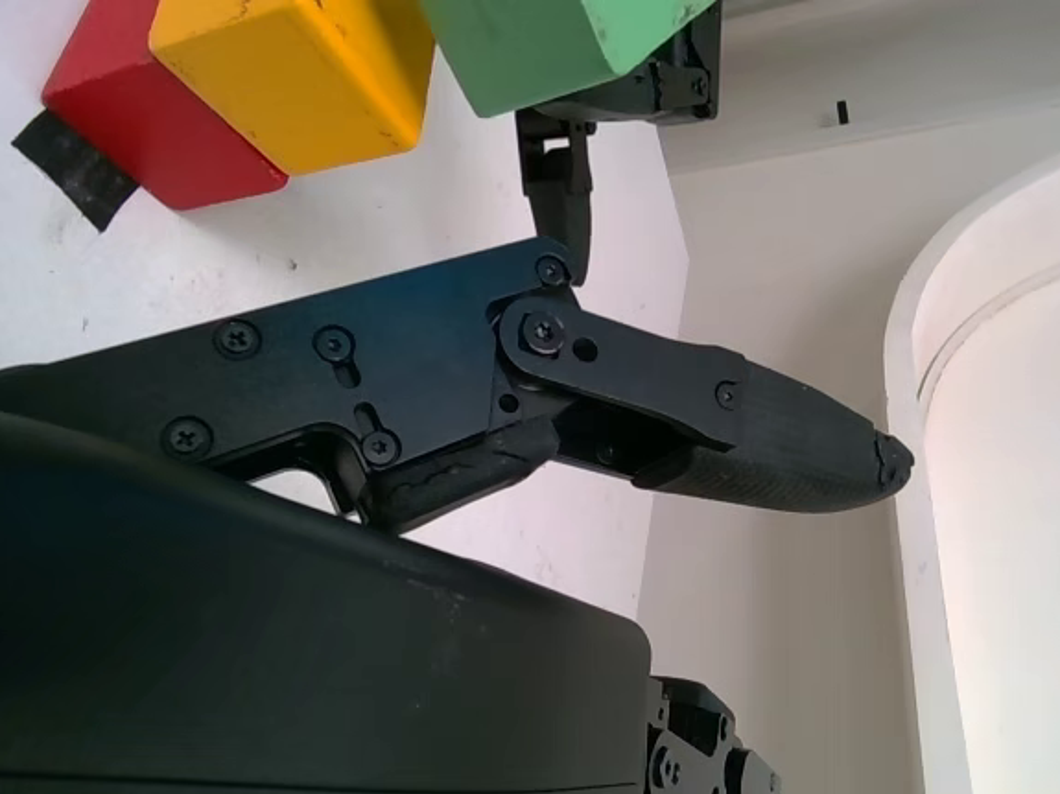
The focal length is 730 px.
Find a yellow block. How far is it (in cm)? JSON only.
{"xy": [318, 81], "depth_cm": 17.5}
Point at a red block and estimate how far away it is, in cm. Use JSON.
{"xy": [109, 91], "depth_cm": 18.7}
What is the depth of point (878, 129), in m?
1.727
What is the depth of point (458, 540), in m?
0.415
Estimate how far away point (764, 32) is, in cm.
215.2
